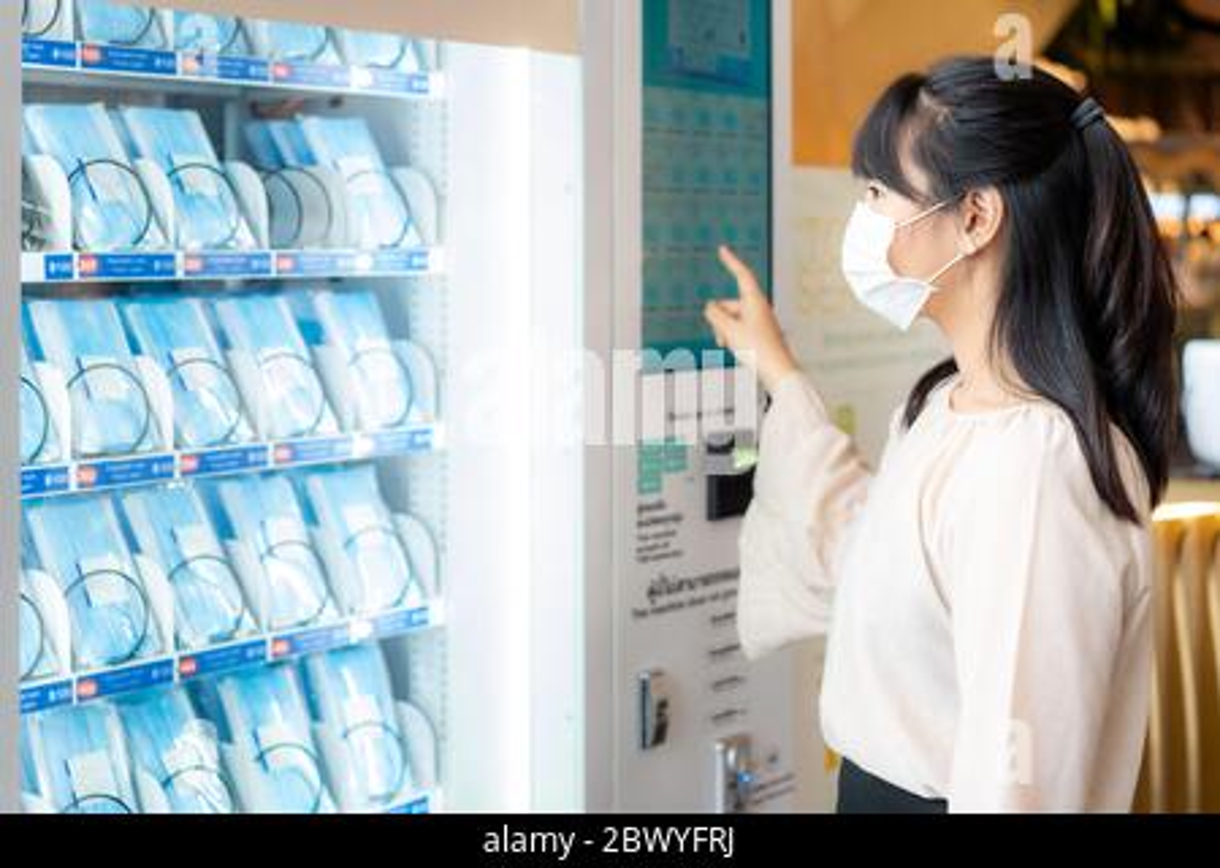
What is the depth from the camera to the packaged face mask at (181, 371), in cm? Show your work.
Opposite edges: (152, 295), (218, 447)
Actual span parallel to the image plane ≈ 25.5 cm
Span in pixels = √((218 − 152)² + (447 − 295)²) = 166 px
Focal length ≈ 1900 px
Distance = focal length × actual span / span in pixels = 1900 × 25.5 / 166 = 291.9 cm
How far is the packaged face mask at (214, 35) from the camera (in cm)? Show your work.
Opposite edges: (171, 31), (245, 37)
Actual span parallel to the image plane ≈ 10.8 cm
Span in pixels = √((245 − 171)² + (37 − 31)²) = 74 px
Distance = focal length × actual span / span in pixels = 1900 × 10.8 / 74 = 277.3 cm
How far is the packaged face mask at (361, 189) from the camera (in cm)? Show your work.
Opposite edges: (329, 116), (388, 247)
Actual span parallel to the image plane ≈ 23.3 cm
Span in pixels = √((388 − 329)² + (247 − 116)²) = 144 px
Distance = focal length × actual span / span in pixels = 1900 × 23.3 / 144 = 307.4 cm
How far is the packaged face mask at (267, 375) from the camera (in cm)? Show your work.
Opposite edges: (244, 295), (302, 437)
Actual span parallel to the image plane ≈ 24.7 cm
Span in pixels = √((302 − 244)² + (437 − 295)²) = 153 px
Distance = focal length × actual span / span in pixels = 1900 × 24.7 / 153 = 306.7 cm
